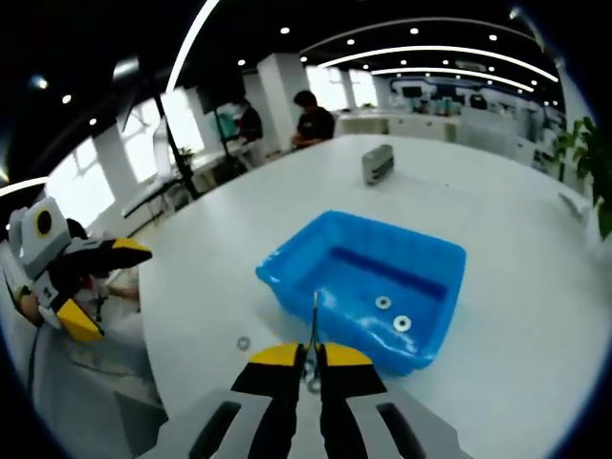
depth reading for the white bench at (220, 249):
34cm.
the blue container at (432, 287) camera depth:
18cm.
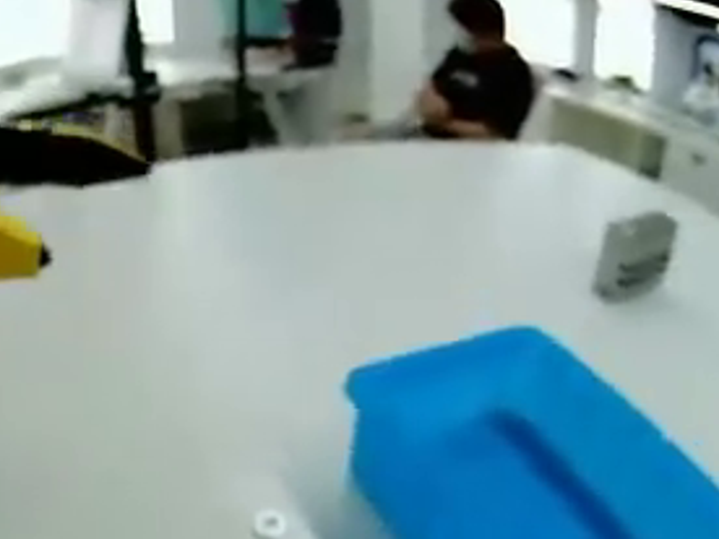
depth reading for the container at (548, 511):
24cm.
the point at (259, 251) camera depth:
47cm.
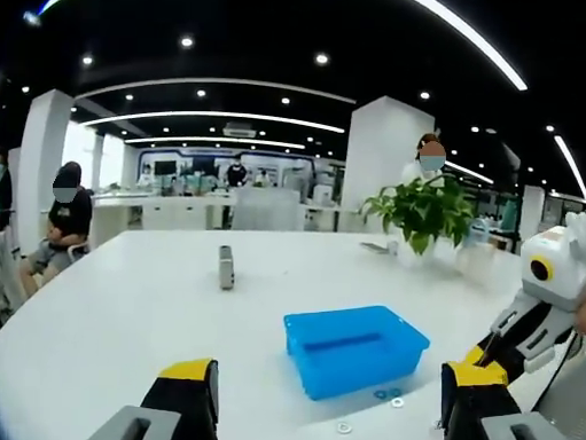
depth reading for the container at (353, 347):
31cm.
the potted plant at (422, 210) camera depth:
64cm.
